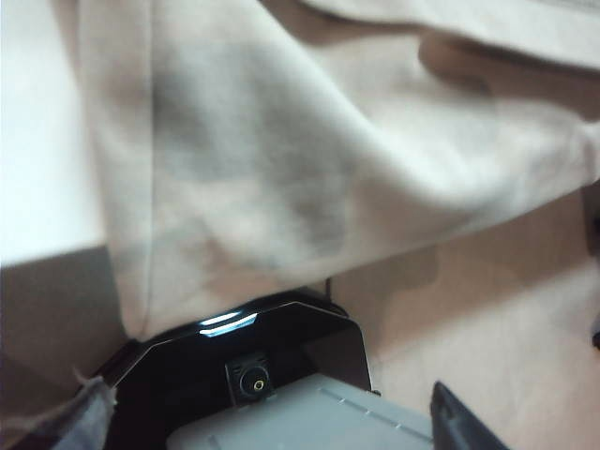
**Question:** How far apart are point (127, 290) and point (389, 174) in real space, point to point (centimetres)?
**Answer:** 7.6cm.

**Question:** Which is further into the scene, point (299, 352) or point (127, 290)?
**Answer:** Point (299, 352).

**Question:** Find the depth of point (389, 174). [centimetres]
**Answer:** 12.3cm.

**Question:** From this vantage point, how far off is point (199, 409) (centimetres)?
**Answer:** 72.3cm.

**Question:** Tell me the distance from the viewpoint to point (247, 143). [centimetres]
**Answer:** 10.1cm.

**Question:** In this picture, how far from the camera is point (446, 271) (centimetres)?
**Answer:** 107.5cm.

